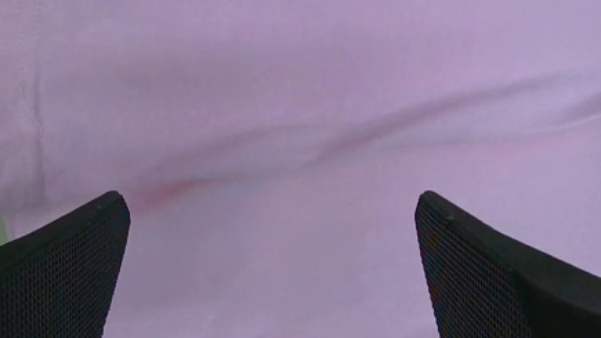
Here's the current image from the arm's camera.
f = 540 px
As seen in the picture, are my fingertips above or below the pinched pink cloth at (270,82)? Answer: Below.
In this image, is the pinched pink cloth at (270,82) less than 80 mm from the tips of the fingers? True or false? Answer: False.
